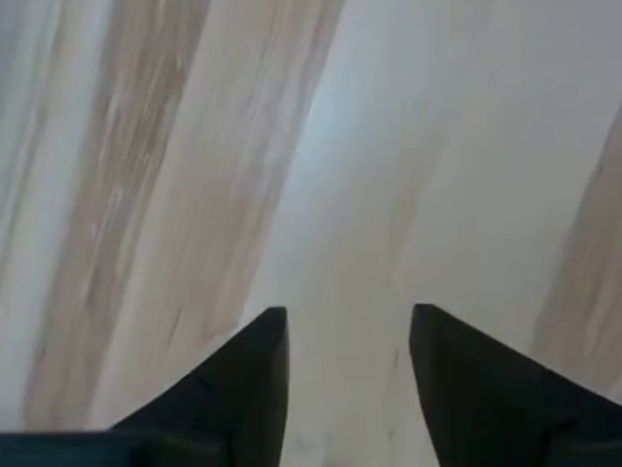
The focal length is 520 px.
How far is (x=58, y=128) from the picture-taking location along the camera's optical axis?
0.609ft

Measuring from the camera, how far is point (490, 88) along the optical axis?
158mm

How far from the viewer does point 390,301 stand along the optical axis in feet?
0.554

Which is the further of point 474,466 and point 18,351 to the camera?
point 18,351

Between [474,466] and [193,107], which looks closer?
[474,466]

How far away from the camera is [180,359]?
184 mm

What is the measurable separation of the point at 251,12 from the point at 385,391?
0.131m

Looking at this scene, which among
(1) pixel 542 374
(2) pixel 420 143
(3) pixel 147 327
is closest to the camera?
(1) pixel 542 374

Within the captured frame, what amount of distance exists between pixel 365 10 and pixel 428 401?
121mm

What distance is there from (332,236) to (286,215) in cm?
1.6

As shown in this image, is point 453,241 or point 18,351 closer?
point 453,241

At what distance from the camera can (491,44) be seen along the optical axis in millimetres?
157

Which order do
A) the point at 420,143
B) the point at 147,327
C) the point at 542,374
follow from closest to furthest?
the point at 542,374 → the point at 420,143 → the point at 147,327

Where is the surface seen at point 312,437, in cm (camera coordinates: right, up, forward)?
(0.0, -6.9, 17.7)

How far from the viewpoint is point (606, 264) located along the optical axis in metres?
0.156

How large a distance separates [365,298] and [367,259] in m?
0.013

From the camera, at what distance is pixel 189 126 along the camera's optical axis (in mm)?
176

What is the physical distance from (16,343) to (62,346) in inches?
0.78

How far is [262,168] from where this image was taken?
173mm

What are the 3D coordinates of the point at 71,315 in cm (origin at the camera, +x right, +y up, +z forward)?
(-8.9, -3.1, 19.1)

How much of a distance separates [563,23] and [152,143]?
0.134 meters

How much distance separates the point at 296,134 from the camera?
0.170 m

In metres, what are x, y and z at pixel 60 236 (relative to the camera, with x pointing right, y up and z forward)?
(-0.092, -0.001, 0.189)
